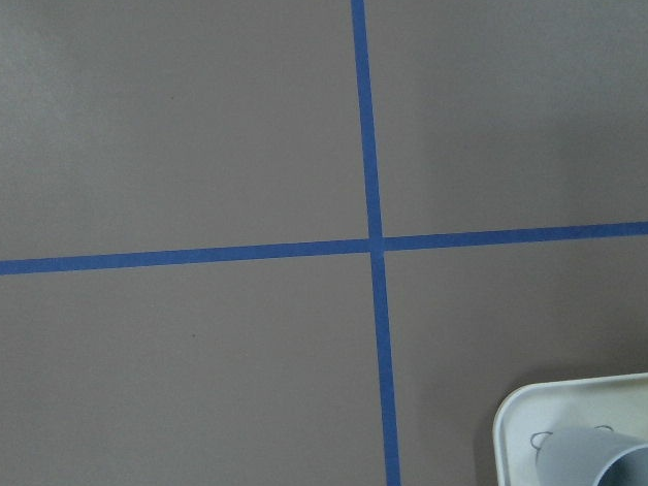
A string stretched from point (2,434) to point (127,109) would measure 24.4 centimetres.
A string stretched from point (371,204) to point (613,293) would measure 18.8 centimetres.
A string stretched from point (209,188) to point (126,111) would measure 8.5 centimetres.
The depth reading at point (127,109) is 35.5 centimetres.
